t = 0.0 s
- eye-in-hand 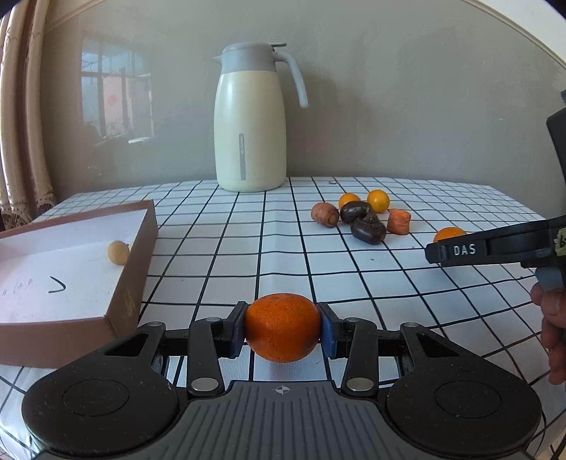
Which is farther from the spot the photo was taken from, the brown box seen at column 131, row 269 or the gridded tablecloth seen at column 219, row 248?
the gridded tablecloth
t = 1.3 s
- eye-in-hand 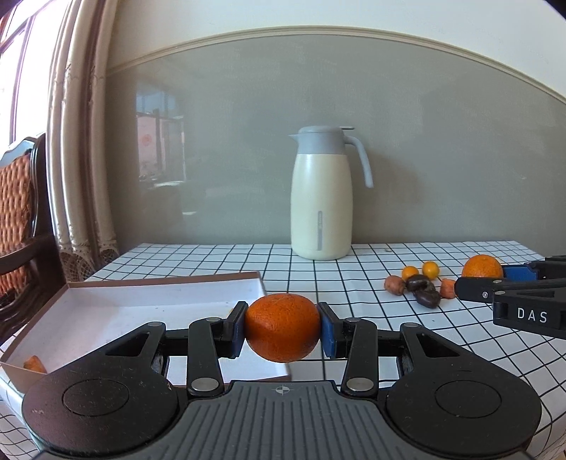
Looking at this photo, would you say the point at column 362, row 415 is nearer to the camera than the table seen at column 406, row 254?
yes
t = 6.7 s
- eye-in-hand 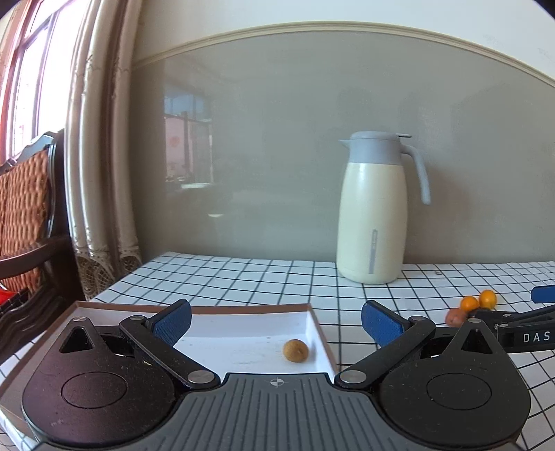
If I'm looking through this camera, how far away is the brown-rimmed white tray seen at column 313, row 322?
roughly 283 millimeters
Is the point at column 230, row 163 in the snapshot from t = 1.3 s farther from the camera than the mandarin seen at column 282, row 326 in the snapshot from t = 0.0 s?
yes
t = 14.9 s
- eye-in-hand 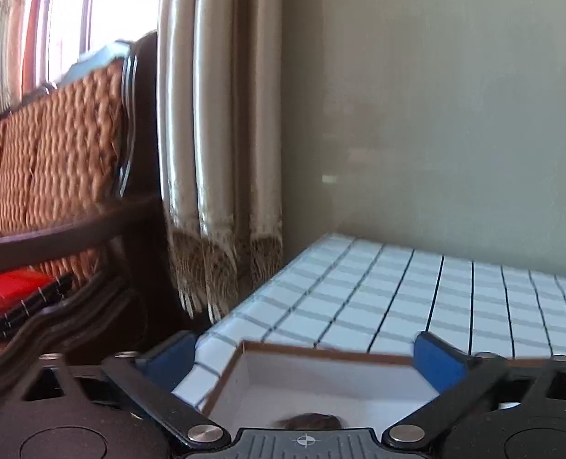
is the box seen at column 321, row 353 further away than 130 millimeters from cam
yes
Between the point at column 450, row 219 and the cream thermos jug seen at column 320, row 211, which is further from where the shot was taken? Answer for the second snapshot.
the point at column 450, row 219
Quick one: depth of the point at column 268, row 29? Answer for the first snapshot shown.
roughly 427 millimeters
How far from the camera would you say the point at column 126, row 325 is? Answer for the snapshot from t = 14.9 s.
roughly 594 millimeters
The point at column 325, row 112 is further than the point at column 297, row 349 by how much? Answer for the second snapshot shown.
roughly 463 millimeters
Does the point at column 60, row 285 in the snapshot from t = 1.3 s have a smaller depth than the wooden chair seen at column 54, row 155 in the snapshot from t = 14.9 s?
yes
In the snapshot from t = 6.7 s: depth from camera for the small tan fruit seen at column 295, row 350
roughly 261 millimeters
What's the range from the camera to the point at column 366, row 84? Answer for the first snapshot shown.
roughly 487 millimeters
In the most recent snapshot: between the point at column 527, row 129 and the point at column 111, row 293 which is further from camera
the point at column 111, row 293
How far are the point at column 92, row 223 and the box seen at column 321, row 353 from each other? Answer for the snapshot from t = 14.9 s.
roughly 431 millimeters
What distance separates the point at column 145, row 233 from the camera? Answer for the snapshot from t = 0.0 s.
roughly 249 millimeters
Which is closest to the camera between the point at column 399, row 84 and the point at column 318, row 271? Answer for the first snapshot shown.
the point at column 318, row 271
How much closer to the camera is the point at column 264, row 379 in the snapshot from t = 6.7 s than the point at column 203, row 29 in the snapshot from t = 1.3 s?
470 millimeters
